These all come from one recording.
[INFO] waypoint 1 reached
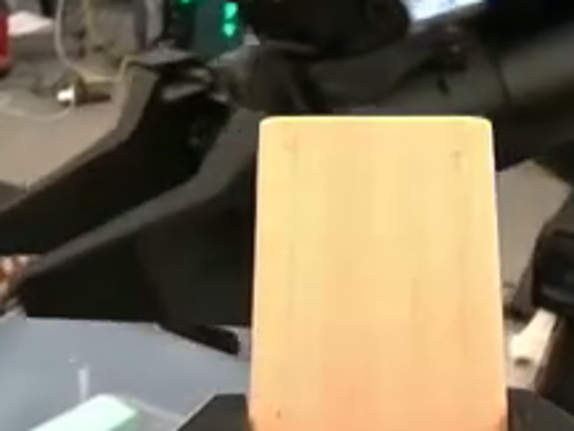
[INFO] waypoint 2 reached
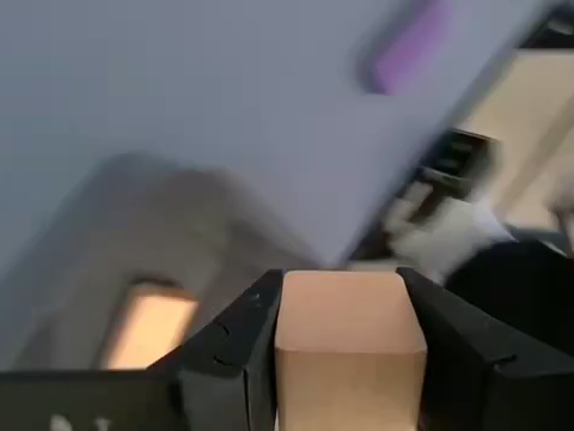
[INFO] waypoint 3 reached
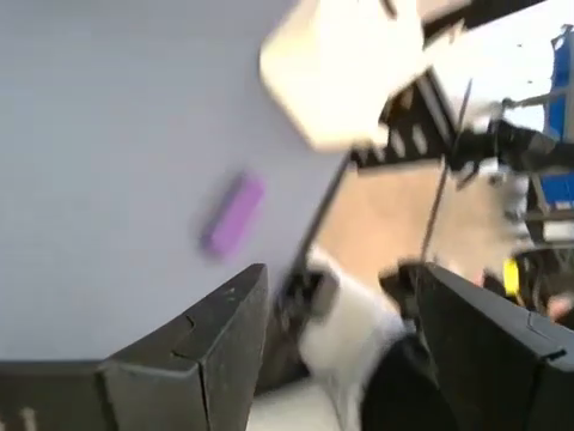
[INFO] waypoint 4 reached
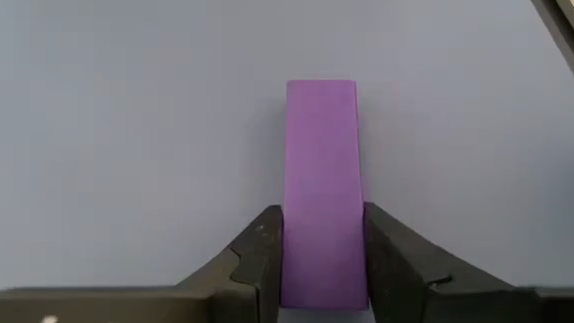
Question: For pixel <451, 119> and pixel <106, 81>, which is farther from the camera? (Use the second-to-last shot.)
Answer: pixel <451, 119>

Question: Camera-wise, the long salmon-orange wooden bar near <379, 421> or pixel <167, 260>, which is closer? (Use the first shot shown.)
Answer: long salmon-orange wooden bar near <379, 421>

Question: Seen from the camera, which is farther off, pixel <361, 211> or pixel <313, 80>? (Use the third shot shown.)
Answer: pixel <361, 211>

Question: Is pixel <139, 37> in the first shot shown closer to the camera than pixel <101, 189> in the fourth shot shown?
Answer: No

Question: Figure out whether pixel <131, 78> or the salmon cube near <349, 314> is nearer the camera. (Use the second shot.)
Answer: salmon cube near <349, 314>

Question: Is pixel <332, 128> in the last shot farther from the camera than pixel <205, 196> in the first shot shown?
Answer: No

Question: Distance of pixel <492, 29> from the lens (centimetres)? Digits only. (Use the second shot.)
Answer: 32.4

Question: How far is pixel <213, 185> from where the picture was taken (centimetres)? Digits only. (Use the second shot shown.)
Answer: 22.7

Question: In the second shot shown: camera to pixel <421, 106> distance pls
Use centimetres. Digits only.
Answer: 30.6

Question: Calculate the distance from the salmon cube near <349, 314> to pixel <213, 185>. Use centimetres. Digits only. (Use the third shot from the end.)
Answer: 15.9

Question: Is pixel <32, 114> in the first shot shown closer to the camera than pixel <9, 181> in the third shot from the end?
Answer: No

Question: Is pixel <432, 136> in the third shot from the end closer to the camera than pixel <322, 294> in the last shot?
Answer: No

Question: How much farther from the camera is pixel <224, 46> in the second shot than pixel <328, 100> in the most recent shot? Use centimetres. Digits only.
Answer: 9.1

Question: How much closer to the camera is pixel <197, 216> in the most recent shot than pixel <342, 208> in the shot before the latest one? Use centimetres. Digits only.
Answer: 160.5

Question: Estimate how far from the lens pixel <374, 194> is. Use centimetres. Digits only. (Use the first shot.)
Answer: 10.2

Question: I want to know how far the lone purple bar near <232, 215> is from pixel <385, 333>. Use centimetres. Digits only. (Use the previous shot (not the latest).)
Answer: 46.7

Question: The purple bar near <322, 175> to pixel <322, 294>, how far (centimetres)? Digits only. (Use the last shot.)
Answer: 3.5

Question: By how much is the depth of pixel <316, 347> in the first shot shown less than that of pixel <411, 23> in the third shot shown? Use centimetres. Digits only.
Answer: 36.1

